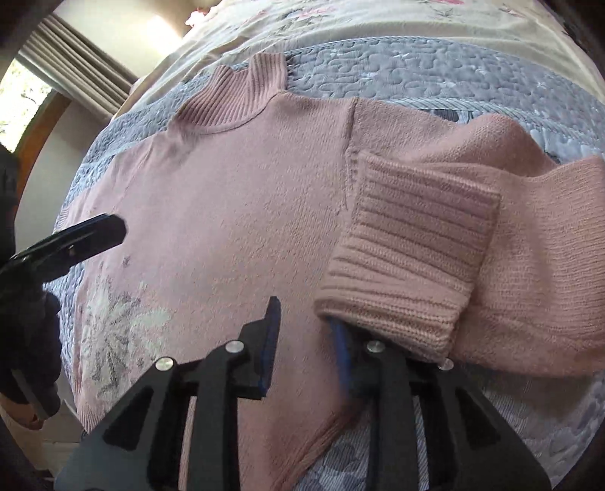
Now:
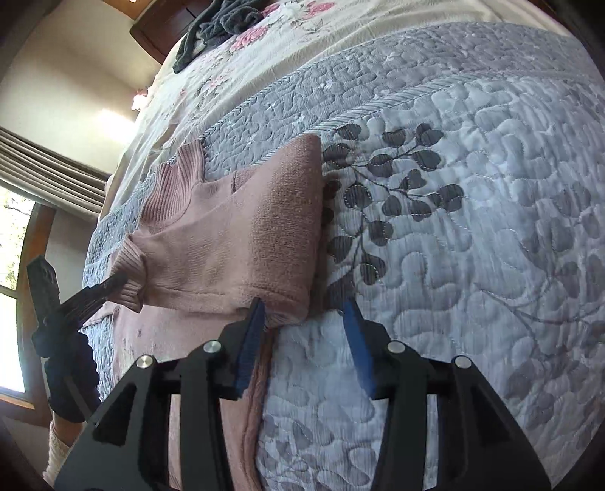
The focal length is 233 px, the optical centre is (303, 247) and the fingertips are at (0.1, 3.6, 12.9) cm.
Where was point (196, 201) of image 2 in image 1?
[275, 113]
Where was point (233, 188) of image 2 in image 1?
[351, 113]
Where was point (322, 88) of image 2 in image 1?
[474, 70]
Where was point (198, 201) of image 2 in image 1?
[278, 113]
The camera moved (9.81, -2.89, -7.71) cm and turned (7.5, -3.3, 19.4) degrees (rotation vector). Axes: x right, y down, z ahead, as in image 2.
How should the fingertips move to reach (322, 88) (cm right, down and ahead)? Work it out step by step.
Match in image 1: (474, 70)
Lens distortion: too large to triangulate
Estimated depth: about 23.6 cm
Right of the camera: about 2.3 cm
Down from the camera: about -19.6 cm
From the fingertips = (right, down, depth) - fingertips = (2.3, -19.6, 23.6) - (0.1, 3.6, 12.9) = (2.2, -23.2, 10.7) cm
Is that point where the fingertips would close? no
